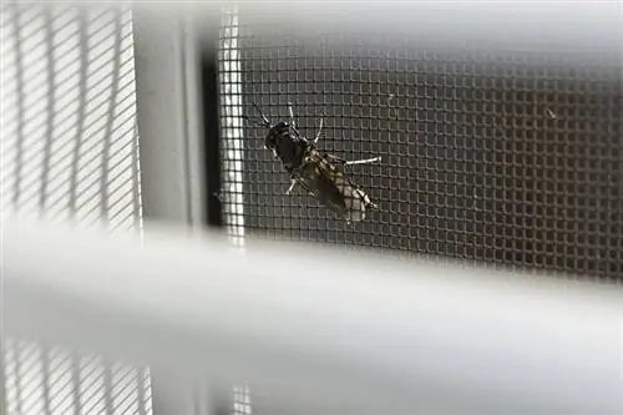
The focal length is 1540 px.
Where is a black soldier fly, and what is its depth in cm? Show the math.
Pixel: (317, 168)
Opposite edges: (253, 105), (364, 213)
Apparent size = √((364 - 253)² + (213 - 105)²) = 155 px
Actual size ≈ 2.2 cm
Depth = focal length · actual size / apparent size = 1540 · 2.2 / 155 = 21.9 cm
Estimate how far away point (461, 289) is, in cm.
12.8
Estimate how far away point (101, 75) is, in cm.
20.1
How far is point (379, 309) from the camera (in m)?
0.128
